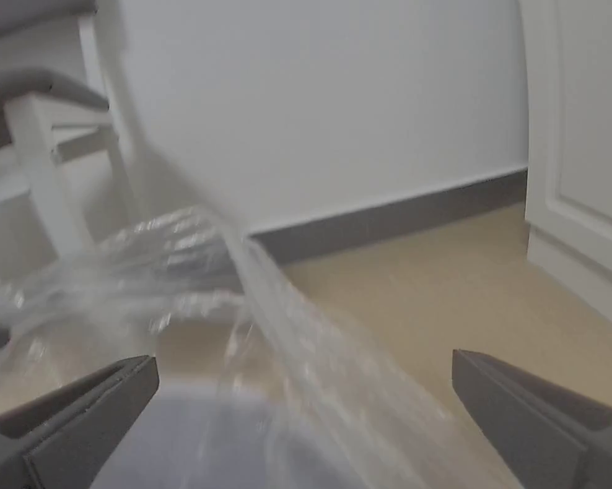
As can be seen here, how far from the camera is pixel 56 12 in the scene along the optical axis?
1.179ft

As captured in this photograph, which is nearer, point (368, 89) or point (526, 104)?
point (368, 89)

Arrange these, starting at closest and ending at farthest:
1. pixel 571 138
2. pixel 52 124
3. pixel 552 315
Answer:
1. pixel 52 124
2. pixel 571 138
3. pixel 552 315

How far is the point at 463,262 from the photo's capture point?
0.601 metres

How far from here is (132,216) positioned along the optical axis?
56.6cm

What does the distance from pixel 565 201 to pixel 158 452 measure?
577 millimetres

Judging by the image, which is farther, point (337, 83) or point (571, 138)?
point (337, 83)

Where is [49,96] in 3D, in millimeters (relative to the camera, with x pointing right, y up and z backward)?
(-202, 109, -189)

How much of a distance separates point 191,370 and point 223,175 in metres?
0.364

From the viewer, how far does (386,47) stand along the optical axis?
54.2 cm

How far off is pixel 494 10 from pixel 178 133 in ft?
2.395

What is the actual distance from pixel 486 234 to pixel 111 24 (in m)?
0.886

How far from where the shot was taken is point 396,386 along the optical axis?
39.7cm

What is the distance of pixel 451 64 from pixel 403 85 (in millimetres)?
123

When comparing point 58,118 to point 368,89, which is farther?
point 368,89

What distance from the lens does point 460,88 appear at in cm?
59.7

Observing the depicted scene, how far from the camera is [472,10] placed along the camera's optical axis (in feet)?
1.714

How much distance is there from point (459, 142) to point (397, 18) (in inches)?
11.82

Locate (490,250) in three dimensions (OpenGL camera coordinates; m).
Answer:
(0.380, -0.021, -0.610)

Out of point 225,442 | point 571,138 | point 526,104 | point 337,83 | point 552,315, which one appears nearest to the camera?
point 225,442

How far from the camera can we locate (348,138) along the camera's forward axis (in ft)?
2.019

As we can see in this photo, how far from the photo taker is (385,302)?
1.814 ft

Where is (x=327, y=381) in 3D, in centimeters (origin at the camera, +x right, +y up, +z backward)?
(2.9, -18.6, -42.2)
